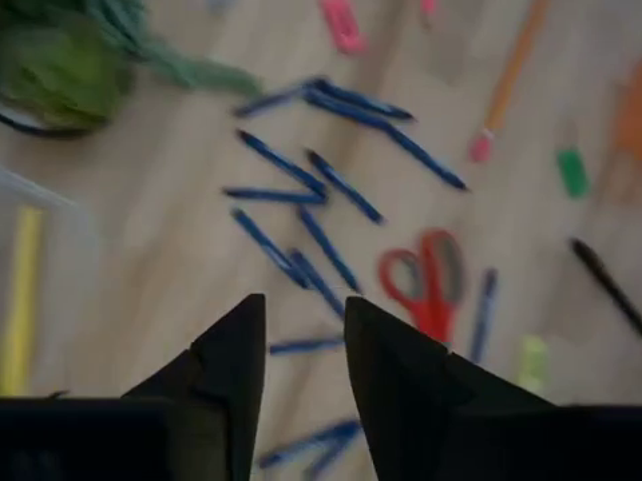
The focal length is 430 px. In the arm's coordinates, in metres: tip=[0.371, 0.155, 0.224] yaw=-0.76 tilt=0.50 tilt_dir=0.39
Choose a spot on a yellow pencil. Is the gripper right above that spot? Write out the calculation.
Yellow pencil: pixel (16, 348)
Spot straight below the gripper: (222, 298)
Error right in the image ≈ -0.141 m
Error up in the image ≈ -0.033 m
Image right, in the arm's axes = (cos(yaw), sin(yaw)) = (cos(-0.76), sin(-0.76)) = (0.725, -0.689)
Image up, in the arm's axes = (-sin(yaw), cos(yaw)) = (0.689, 0.725)
Move = error right × image right + error up × image up = -0.141 × (0.725, -0.689) + (-0.033) × (0.689, 0.725) = (-0.125, 0.073) m
Goal = tip + move = (0.371, 0.155) + (-0.125, 0.073) = (0.246, 0.228) m
Length of the move = √((-0.125)² + 0.073²) = 0.145 m
Lined up (within 0.02 m)? 0.145 ≥ 0.02, so no
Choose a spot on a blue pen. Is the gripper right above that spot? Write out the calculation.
Blue pen: pixel (316, 159)
Spot straight below the gripper: (222, 298)
Error right in the image ≈ 0.075 m
Error up in the image ≈ 0.113 m
Image right, in the arm's axes = (cos(yaw), sin(yaw)) = (cos(-0.76), sin(-0.76)) = (0.725, -0.689)
Image up, in the arm's axes = (-sin(yaw), cos(yaw)) = (0.689, 0.725)
Move = error right × image right + error up × image up = 0.075 × (0.725, -0.689) + 0.113 × (0.689, 0.725) = (0.132, 0.030) m
Goal = tip + move = (0.371, 0.155) + (0.132, 0.030) = (0.503, 0.185) m
Length of the move = √(0.132² + 0.030²) = 0.135 m
Lined up (within 0.02 m)? 0.135 ≥ 0.02, so no
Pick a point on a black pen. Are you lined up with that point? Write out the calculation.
Black pen: pixel (589, 259)
Spot straight below the gripper: (222, 298)
Error right in the image ≈ 0.362 m
Error up in the image ≈ 0.034 m
Image right, in the arm's axes = (cos(yaw), sin(yaw)) = (cos(-0.76), sin(-0.76)) = (0.725, -0.689)
Image up, in the arm's axes = (-sin(yaw), cos(yaw)) = (0.689, 0.725)
Move = error right × image right + error up × image up = 0.362 × (0.725, -0.689) + 0.034 × (0.689, 0.725) = (0.286, -0.225) m
Goal = tip + move = (0.371, 0.155) + (0.286, -0.225) = (0.657, -0.070) m
Length of the move = √(0.286² + (-0.225)²) = 0.364 m
Lined up (within 0.02 m)? 0.364 ≥ 0.02, so no
